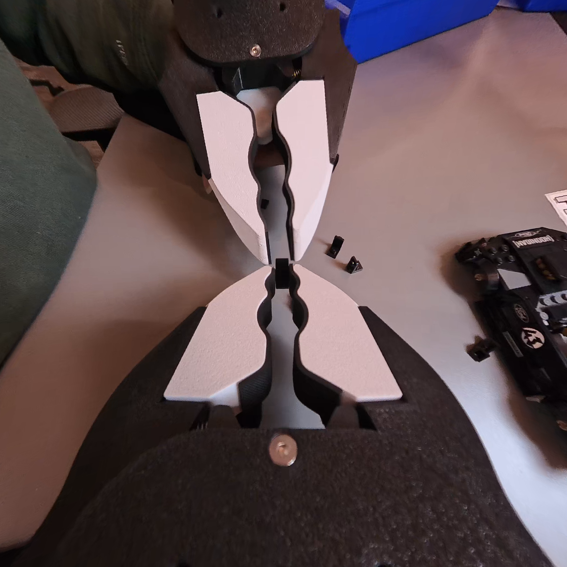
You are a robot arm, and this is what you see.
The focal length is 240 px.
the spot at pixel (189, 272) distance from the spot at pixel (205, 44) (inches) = 5.3
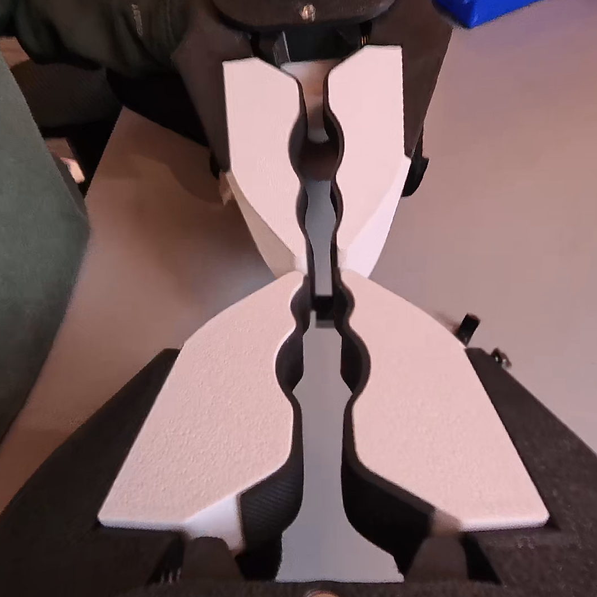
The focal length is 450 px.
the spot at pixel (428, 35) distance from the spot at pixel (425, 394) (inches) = 5.4
